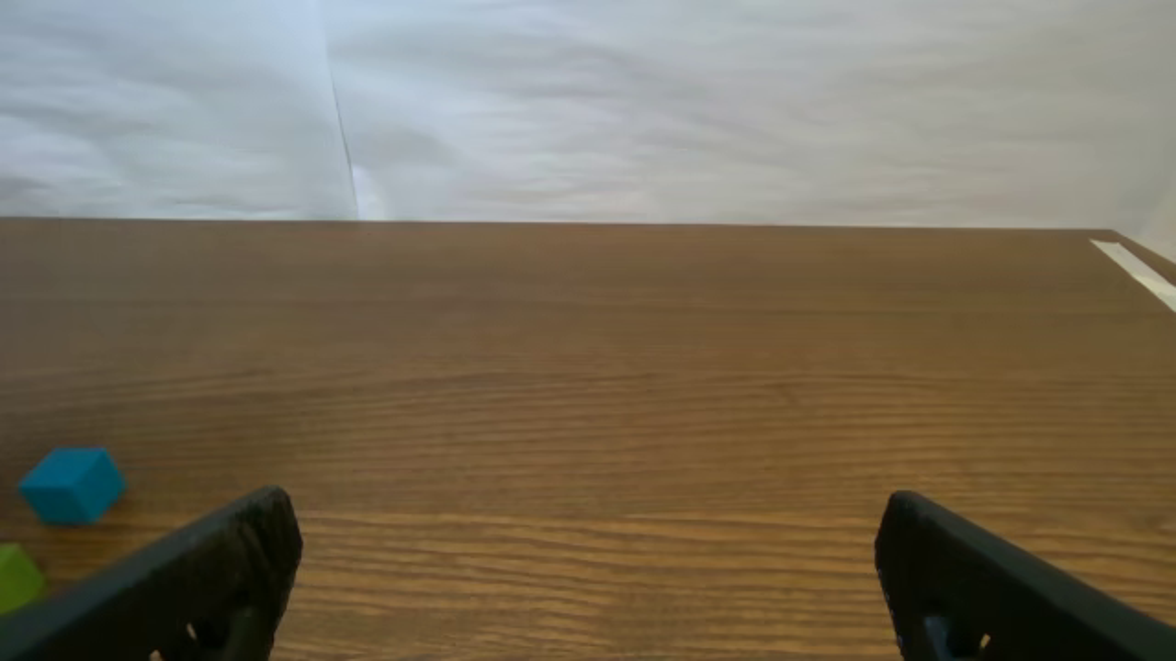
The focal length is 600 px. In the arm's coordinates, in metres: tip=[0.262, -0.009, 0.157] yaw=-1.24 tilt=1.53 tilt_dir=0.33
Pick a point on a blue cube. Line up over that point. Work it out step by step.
Blue cube: pixel (76, 481)
Where the gripper would land: below the image
Gap right in the image ≈ -0.253 m
Gap up in the image ≈ 0.142 m
Image right, in the arm's axes = (cos(yaw), sin(yaw)) = (cos(-1.24), sin(-1.24)) = (0.325, -0.946)
Image up, in the arm's axes = (-sin(yaw), cos(yaw)) = (0.946, 0.325)
Move = gap right * image right + gap up * image up = -0.253 * (0.325, -0.946) + 0.142 * (0.946, 0.325) = (0.052, 0.285) m
New position = tip + move = (0.262, -0.009) + (0.052, 0.285) = (0.314, 0.276) m
Length of the move = sqrt(0.052^2 + 0.285^2) = 0.290 m
Already lined up (within 0.02 m)? 0.290 >= 0.02, so no
